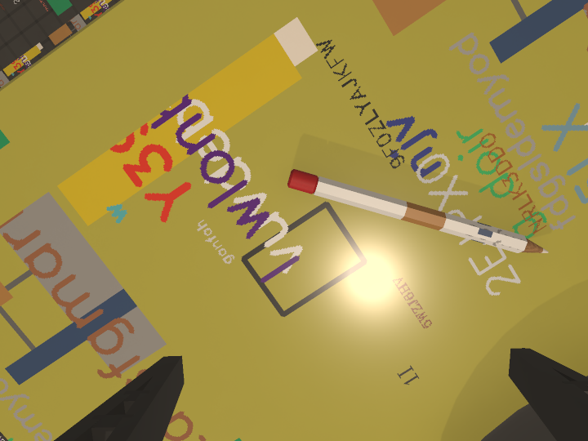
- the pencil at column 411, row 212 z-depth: 205 mm
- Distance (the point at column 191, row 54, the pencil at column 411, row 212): 129 mm
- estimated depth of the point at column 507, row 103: 206 mm
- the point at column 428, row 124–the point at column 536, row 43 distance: 63 mm
